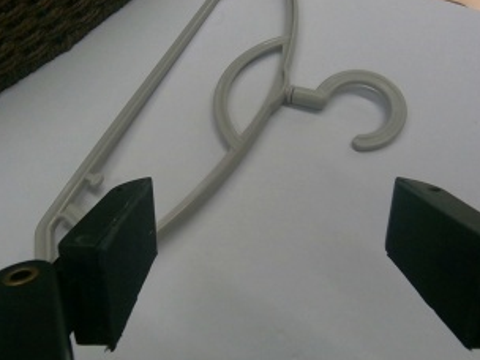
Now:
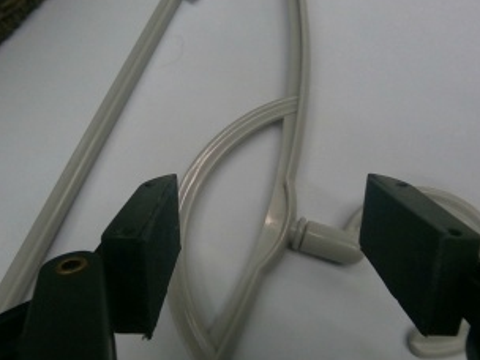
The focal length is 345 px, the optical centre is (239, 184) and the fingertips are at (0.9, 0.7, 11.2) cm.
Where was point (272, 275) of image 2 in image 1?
[275, 116]
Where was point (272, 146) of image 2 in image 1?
[276, 60]
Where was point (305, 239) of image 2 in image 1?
[294, 93]
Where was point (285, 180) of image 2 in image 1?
[283, 69]
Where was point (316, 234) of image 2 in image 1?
[301, 90]
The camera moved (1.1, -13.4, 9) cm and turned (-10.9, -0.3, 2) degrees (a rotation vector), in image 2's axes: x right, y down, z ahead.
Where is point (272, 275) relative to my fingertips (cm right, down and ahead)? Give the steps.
Same point in image 1: (275, 116)
Lens distortion: small
Corrected for the turn = (275, 116) rotated by (10.9, 0.3, -2) degrees = (275, 43)
Shift in y = 43 - 275 = -232 px
Pixels from centre = 43 - 184 = -141 px
Depth = (focal length × move down - pixels from centre × move ahead) / shift = (345 × (-13.4) - (-141) × 9) / (-232) = (-4623 - (-1269)) / (-232) = -3354 / (-232) = 14.5 cm
Right of the camera = (x - centre x) × depth / focal length = (272 - 239) × 14.5 / 345 = 1.4 cm
Down from the camera = (y - centre y) × depth / focal length = (275 - 184) × 14.5 / 345 = 3.8 cm
Offset = (right, down, depth) - fingertips = (1.4, 3.8, 14.5) - (0.9, 0.7, 11.2) = (0.5, 3.1, 3.3) cm
Would the fingertips close on that exact spot? no
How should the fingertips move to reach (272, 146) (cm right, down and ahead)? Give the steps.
Same point in image 1: (276, 60)
Lens distortion: small
Corrected for the turn = (276, 60) rotated by (10.9, 0.3, -2) degrees = (275, -22)
Shift in y = -22 - 146 = -168 px
Pixels from centre = -22 - 184 = -206 px
Depth = (focal length × move down - pixels from centre × move ahead) / shift = (345 × (-13.4) - (-206) × 9) / (-168) = (-4623 - (-1854)) / (-168) = -2769 / (-168) = 16.5 cm
Right of the camera = (x - centre x) × depth / focal length = (272 - 239) × 16.5 / 345 = 1.6 cm
Down from the camera = (y - centre y) × depth / focal length = (146 - 184) × 16.5 / 345 = -1.8 cm
Offset = (right, down, depth) - fingertips = (1.6, -1.8, 16.5) - (0.9, 0.7, 11.2) = (0.7, -2.5, 5.3) cm
Would the fingertips close on that exact spot? no
